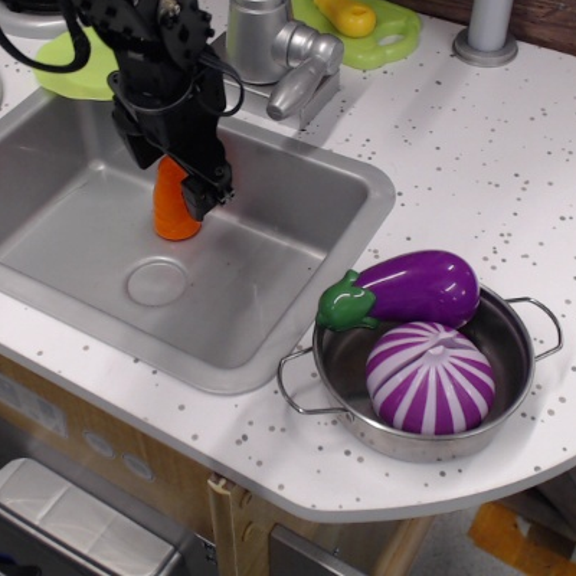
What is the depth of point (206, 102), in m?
0.487
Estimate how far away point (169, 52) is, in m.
0.408
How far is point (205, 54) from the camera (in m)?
0.465
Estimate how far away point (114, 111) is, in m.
0.522
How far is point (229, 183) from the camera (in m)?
0.516
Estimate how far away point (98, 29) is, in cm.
42.3
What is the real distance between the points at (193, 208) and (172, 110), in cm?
8.5
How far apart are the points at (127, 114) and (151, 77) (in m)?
0.093
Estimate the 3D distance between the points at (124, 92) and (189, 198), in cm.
8.3
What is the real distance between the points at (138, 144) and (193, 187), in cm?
7.2
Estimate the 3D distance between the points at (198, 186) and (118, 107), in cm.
7.3
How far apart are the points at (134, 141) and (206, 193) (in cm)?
7.2
